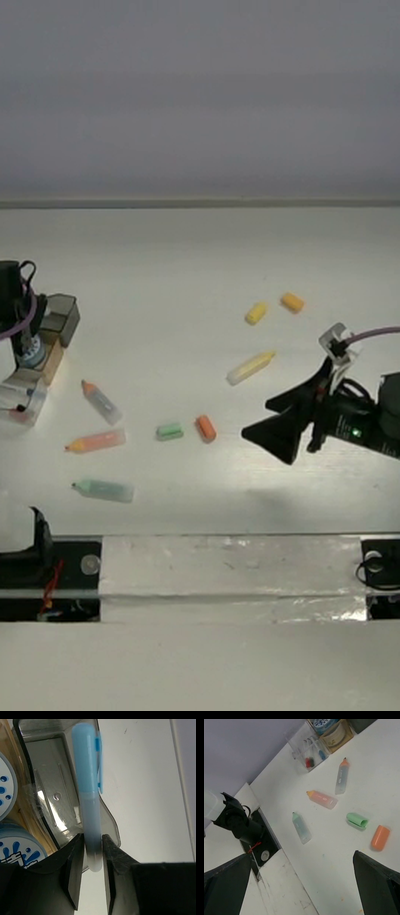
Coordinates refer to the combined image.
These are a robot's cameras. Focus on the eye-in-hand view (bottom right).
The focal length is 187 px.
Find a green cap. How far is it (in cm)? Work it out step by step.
Position in the image: (358, 820)
Edge pixels: (347, 815), (366, 825)
Size in the image = sqrt((366 - 347)**2 + (825 - 815)**2) = 21 px
Actual size ~ 4.2 cm
Depth = focal length * actual size / size in the image = 187 * 4.2 / 21 = 37.4 cm
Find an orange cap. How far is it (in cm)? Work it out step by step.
Position in the image: (380, 837)
Edge pixels: (375, 850), (385, 827)
Size in the image = sqrt((385 - 375)**2 + (850 - 827)**2) = 25 px
Actual size ~ 4.4 cm
Depth = focal length * actual size / size in the image = 187 * 4.4 / 25 = 32.9 cm
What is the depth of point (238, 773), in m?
0.69
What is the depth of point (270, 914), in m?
0.41
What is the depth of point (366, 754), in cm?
43.7
